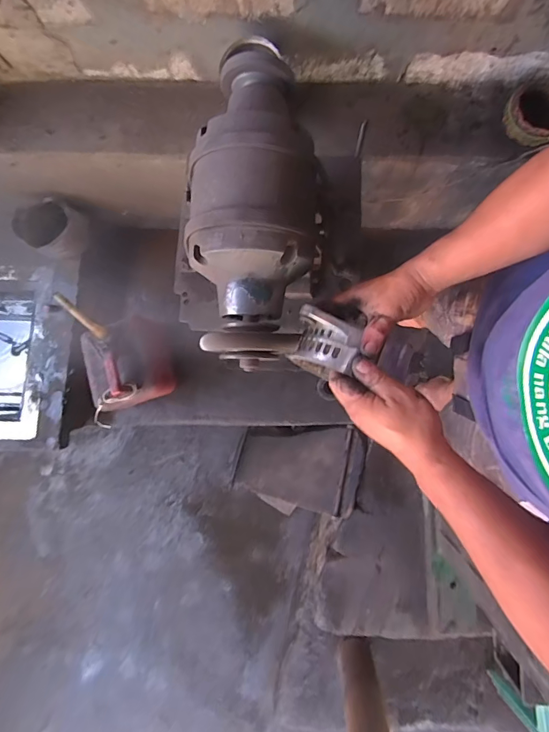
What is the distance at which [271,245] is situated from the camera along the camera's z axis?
46.5 centimetres

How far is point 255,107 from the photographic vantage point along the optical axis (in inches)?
18.34

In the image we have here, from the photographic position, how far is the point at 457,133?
0.934m

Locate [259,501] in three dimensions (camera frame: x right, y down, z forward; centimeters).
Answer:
(-7.1, 66.8, 235.1)

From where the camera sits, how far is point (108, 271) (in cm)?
144.6

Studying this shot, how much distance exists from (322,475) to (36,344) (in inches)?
42.10

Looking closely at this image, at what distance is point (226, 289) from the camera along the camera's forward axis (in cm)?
50.4

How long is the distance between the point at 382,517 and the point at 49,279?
133.1 centimetres

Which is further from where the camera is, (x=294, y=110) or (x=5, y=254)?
(x=5, y=254)

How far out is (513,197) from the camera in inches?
15.87

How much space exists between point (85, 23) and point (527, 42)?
947 mm

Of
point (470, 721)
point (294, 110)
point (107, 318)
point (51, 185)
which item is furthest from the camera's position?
point (470, 721)

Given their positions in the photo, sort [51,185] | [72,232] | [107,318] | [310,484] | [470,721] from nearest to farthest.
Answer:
1. [51,185]
2. [72,232]
3. [107,318]
4. [310,484]
5. [470,721]

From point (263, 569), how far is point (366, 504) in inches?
43.34

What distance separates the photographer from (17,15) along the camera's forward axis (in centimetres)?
74.9

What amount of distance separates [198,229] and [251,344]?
148mm

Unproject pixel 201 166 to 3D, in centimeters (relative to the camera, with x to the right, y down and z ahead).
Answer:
(-8.9, -24.5, 48.0)

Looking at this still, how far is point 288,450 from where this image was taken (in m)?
1.879

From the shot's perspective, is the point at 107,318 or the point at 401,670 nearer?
the point at 107,318

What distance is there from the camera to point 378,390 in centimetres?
46.9

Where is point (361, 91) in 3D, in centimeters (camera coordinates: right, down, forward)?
(21.3, -67.9, 92.3)

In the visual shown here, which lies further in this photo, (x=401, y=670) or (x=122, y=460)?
(x=122, y=460)

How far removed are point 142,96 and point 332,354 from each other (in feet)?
2.844
